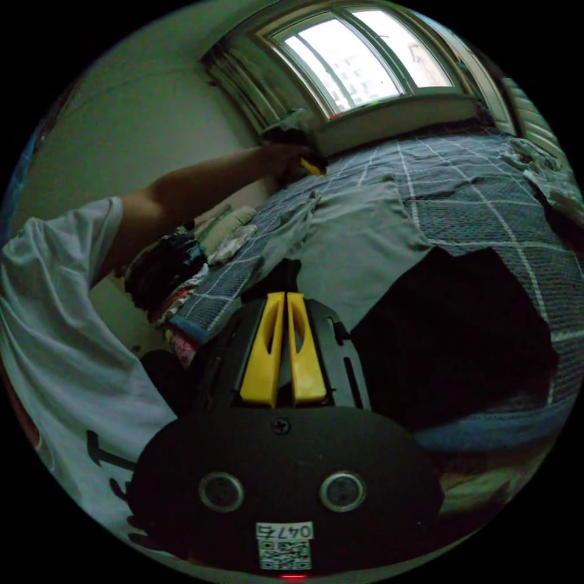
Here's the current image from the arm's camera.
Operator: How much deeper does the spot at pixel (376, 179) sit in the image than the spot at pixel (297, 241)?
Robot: 0.107 metres.
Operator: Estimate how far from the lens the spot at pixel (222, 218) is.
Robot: 1.148 metres.
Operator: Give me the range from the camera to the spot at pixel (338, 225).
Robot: 0.463 metres.
